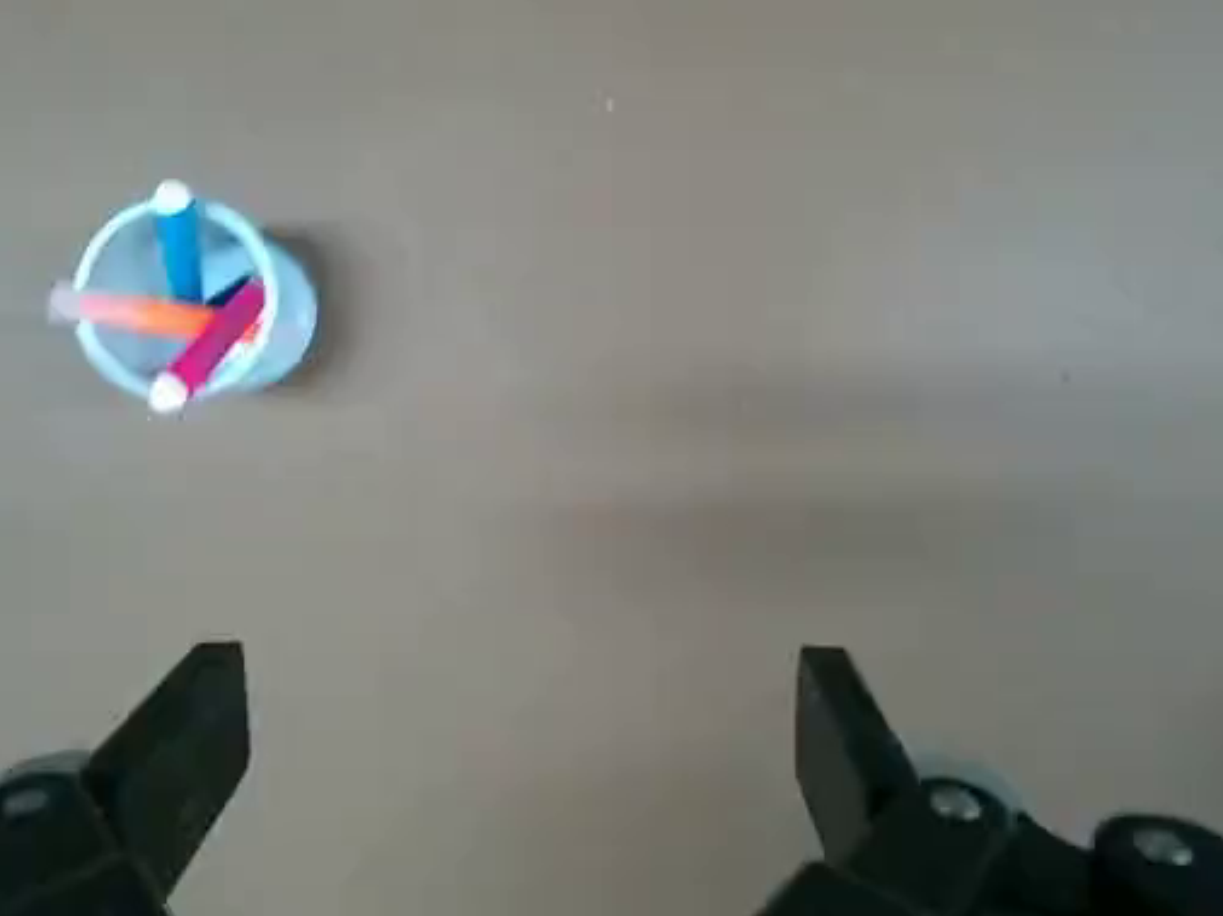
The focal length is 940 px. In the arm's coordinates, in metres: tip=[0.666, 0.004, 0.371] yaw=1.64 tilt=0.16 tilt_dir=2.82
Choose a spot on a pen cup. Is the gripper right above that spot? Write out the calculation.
Pen cup: pixel (124, 264)
Where the gripper would land: (533, 461)
Error right in the image ≈ -0.191 m
Error up in the image ≈ 0.100 m
Image right, in the arm's axes = (cos(yaw), sin(yaw)) = (cos(1.64), sin(1.64)) = (-0.069, 0.998)
Image up, in the arm's axes = (-sin(yaw), cos(yaw)) = (-0.998, -0.069)
Move = error right × image right + error up × image up = -0.191 × (-0.069, 0.998) + 0.100 × (-0.998, -0.069) = (-0.087, -0.198) m
Goal = tip + move = (0.666, 0.004) + (-0.087, -0.198) = (0.579, -0.194) m
Length of the move = √((-0.087)² + (-0.198)²) = 0.216 m
Lined up (within 0.02 m)? 0.216 ≥ 0.02, so no
